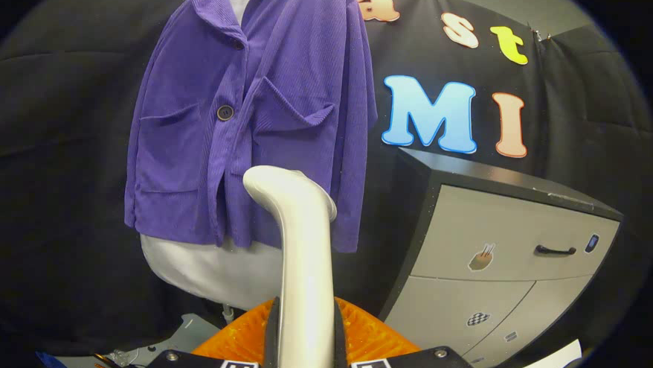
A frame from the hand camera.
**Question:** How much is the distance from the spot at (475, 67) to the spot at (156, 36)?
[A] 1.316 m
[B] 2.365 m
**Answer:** A

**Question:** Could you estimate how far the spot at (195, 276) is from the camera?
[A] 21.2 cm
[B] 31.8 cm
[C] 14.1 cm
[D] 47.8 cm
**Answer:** B

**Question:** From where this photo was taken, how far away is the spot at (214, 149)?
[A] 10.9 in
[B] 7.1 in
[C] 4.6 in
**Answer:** A

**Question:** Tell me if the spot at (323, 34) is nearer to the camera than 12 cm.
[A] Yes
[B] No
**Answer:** B

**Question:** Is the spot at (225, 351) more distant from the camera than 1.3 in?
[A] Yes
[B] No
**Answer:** A

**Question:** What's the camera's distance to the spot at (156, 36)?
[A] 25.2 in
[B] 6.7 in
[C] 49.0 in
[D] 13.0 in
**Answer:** A

